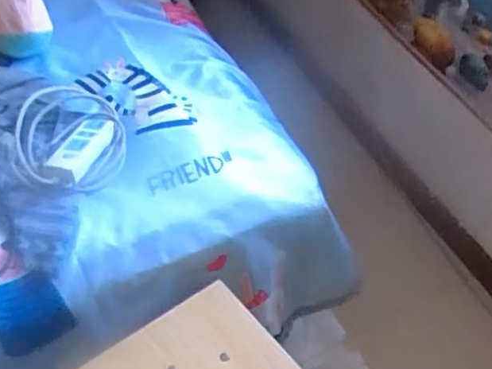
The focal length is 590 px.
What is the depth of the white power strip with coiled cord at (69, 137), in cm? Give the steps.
Edge pixels: (13, 135), (125, 135)
Real span ≈ 19.2 cm
Apparent span = 125 − 13 = 112 px
Distance from the camera = focal length × real span ÷ apparent span = 590 × 19.2 ÷ 112 = 101.1 cm
